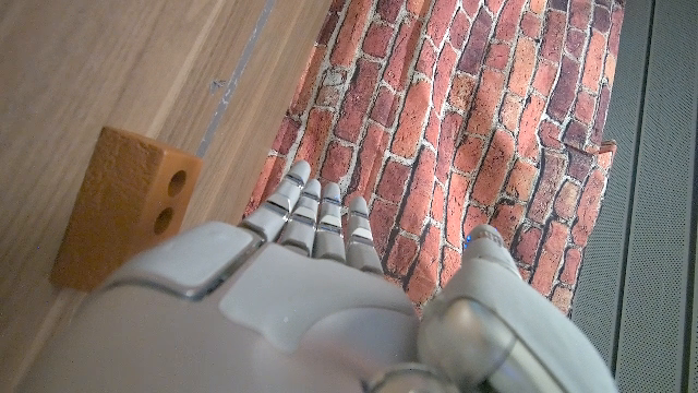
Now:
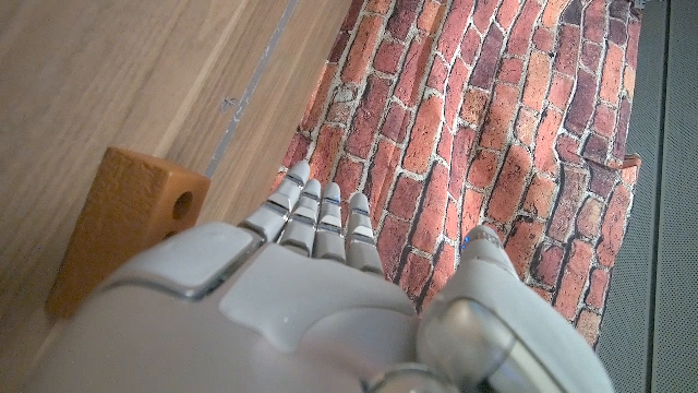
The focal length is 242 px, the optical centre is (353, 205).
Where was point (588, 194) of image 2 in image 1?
[566, 178]
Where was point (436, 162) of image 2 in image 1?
[424, 146]
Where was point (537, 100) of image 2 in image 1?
[522, 86]
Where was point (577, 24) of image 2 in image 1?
[563, 10]
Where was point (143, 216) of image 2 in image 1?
[141, 192]
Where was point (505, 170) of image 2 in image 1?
[490, 155]
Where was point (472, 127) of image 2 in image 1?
[459, 112]
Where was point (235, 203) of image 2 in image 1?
[225, 186]
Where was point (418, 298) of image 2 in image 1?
[404, 277]
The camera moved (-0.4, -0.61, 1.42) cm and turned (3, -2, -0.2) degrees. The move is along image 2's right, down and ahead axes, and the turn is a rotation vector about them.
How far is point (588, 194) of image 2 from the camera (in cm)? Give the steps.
In image 1: (566, 178)
Lens distortion: small
Corrected for the turn = (566, 178) rotated by (-3, 2, 0.2) degrees = (581, 191)
Parallax in x = 581 - 588 = -7 px, too small to triangulate
Depth: about 58.1 cm
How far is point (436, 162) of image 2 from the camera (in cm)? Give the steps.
In image 1: (424, 146)
Lens distortion: small
Corrected for the turn = (424, 146) rotated by (-3, 2, 0.2) degrees = (433, 159)
Parallax in x = 433 - 436 = -3 px, too small to triangulate
Depth: about 55.5 cm
